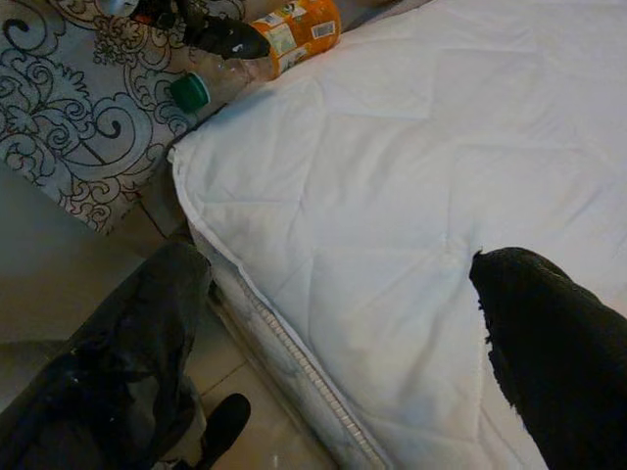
The spot at (322, 145) is at a depth of 0.316 meters.
Of the two, the spot at (244, 319) and the spot at (458, 220), the farther is the spot at (244, 319).
The segment joining the spot at (245, 260) and the spot at (322, 145) has a length of 0.110 meters.
The photo places the spot at (245, 260) at a depth of 0.314 meters.
The distance from the camera to the spot at (458, 310) is 0.240 meters.
The spot at (235, 178) has a depth from the camera of 0.323 meters.
